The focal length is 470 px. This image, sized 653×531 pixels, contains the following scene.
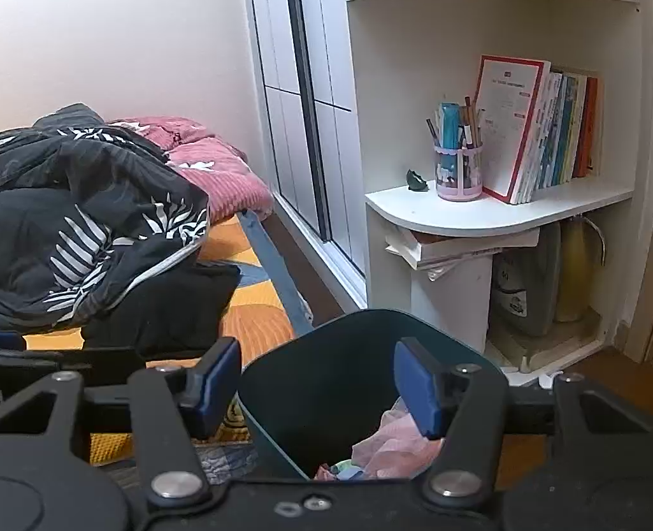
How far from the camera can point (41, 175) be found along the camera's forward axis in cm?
72.8

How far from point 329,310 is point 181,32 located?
4.105ft

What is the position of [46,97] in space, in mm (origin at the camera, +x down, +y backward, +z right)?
(-667, -1591, -1139)

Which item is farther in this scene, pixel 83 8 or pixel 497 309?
pixel 83 8

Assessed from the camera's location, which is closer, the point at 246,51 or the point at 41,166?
the point at 41,166

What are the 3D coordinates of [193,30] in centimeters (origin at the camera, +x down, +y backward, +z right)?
(-94.4, -170.0, -53.8)

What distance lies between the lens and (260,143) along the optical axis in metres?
1.983

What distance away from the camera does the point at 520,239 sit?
88.1cm

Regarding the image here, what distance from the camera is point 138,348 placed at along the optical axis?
23.78 inches

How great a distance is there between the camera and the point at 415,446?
379 mm

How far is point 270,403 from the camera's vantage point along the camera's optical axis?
0.518 meters

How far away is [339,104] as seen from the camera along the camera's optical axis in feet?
3.800

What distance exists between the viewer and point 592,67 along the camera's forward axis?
2.821ft

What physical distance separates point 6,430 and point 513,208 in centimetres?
89.4

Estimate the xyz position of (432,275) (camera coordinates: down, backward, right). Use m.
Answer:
(0.020, -0.885, 0.201)

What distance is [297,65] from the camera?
4.298ft

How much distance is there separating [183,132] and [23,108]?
79.0 cm

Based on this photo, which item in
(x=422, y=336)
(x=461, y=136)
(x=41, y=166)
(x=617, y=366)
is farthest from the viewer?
(x=617, y=366)

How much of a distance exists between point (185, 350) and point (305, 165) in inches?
40.38

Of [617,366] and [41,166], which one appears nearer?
[41,166]

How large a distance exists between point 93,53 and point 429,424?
1977 mm

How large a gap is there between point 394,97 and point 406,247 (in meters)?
0.305

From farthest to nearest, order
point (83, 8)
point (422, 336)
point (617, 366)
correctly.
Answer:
point (83, 8)
point (617, 366)
point (422, 336)
